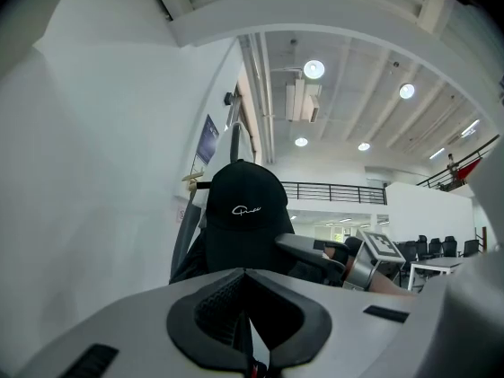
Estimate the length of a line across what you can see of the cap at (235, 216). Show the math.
Real size: about 15.5 cm
Edge pixels: (206, 216), (288, 216)
Size in the image = 288 - 206 = 82 px
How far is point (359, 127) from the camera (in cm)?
428.9
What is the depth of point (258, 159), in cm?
541.2
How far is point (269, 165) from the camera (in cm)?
613.0
